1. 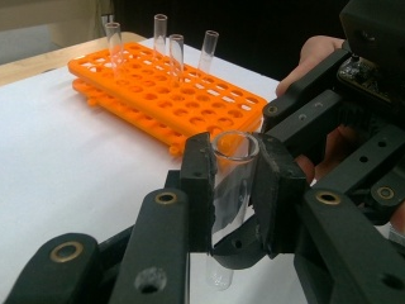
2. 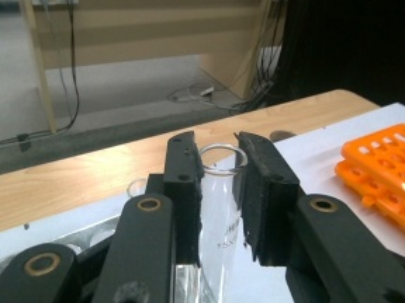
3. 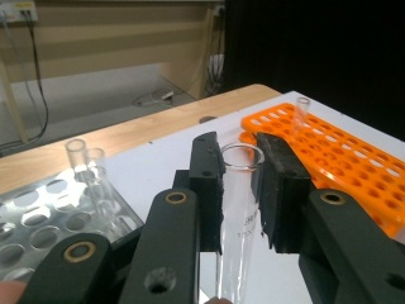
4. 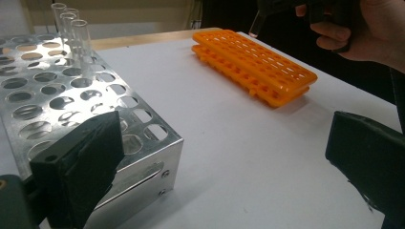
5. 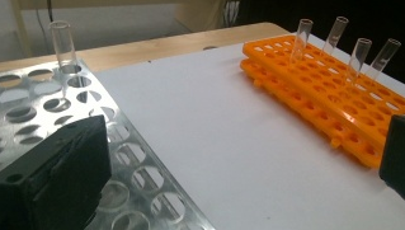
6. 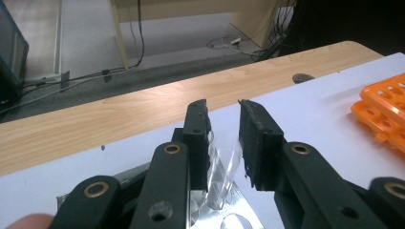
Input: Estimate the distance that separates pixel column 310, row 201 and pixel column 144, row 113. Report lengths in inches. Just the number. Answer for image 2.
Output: 68
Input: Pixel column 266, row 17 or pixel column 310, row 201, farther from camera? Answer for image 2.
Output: pixel column 266, row 17
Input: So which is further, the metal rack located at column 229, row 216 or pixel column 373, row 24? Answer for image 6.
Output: pixel column 373, row 24
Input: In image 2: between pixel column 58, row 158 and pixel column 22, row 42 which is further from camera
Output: pixel column 22, row 42
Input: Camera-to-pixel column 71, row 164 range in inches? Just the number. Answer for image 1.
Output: 11
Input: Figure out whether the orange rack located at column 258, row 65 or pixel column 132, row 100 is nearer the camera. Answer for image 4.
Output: pixel column 132, row 100
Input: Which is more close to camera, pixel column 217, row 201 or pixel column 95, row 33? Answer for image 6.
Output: pixel column 217, row 201
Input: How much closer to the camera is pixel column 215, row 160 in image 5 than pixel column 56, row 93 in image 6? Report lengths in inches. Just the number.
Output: 39
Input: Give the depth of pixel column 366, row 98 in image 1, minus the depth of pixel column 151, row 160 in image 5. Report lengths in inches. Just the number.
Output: -2
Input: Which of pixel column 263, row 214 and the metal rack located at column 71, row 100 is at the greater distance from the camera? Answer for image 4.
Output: pixel column 263, row 214
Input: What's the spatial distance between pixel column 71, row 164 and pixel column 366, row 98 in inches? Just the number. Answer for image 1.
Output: 11
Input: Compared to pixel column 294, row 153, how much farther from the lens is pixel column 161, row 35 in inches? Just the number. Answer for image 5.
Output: 69
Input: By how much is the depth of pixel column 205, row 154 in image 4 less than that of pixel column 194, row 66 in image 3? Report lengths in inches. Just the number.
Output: 67
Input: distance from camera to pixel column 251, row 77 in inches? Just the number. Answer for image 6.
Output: 15
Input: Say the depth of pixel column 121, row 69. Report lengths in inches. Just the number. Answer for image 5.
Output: 16
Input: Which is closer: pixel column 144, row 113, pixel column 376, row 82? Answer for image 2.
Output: pixel column 376, row 82
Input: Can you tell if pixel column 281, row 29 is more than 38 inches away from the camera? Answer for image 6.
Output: Yes
